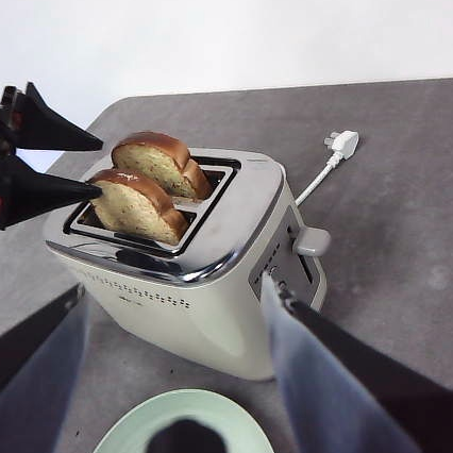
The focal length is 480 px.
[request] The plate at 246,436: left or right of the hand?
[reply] right
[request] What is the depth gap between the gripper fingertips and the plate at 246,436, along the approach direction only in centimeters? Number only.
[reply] 21.4
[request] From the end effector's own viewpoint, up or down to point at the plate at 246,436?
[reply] down
